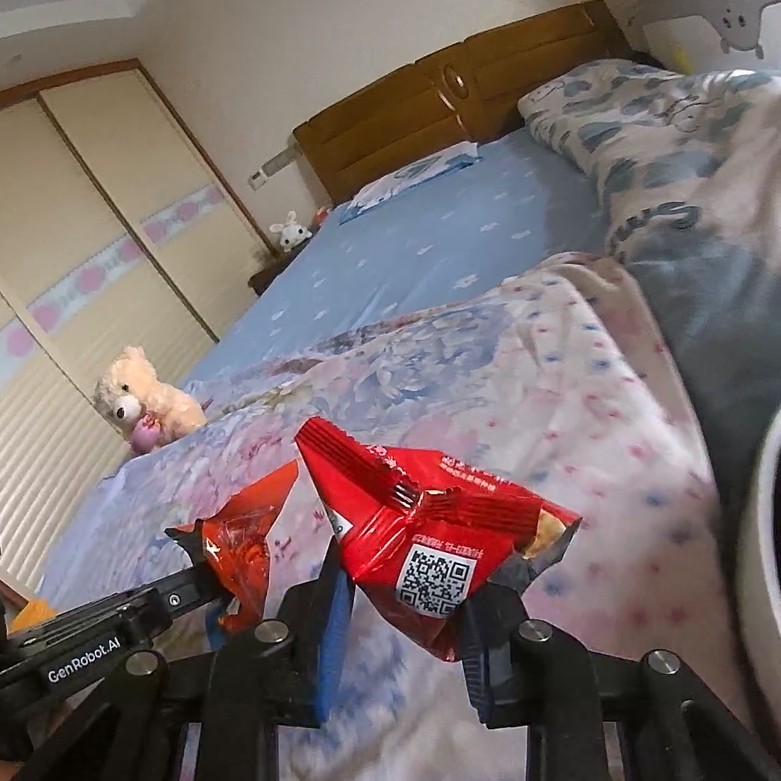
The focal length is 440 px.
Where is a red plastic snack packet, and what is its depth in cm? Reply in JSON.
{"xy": [425, 527], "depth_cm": 9.9}
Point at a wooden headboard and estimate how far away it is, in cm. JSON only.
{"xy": [460, 92], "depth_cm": 158.0}
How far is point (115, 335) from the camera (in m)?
1.530
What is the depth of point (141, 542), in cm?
40.9
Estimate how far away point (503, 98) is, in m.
1.552
